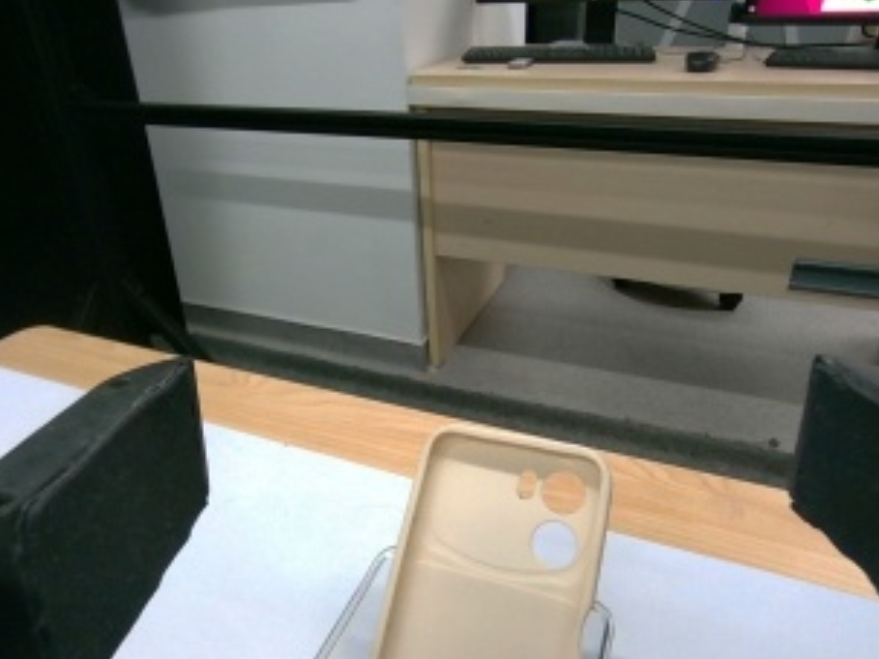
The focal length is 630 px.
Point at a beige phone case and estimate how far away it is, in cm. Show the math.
Location: (491, 584)
Endpoints: (397, 551), (594, 589)
Apparent size = √((594 − 397)² + (589 − 551)²) = 201 px
True size ≈ 8.1 cm
Depth = focal length × true size / apparent size = 630 × 8.1 / 201 = 25.4 cm
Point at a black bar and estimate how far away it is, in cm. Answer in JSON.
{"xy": [834, 146], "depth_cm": 84.0}
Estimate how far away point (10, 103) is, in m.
1.346
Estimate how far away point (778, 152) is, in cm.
86.8
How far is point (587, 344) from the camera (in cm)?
181.2
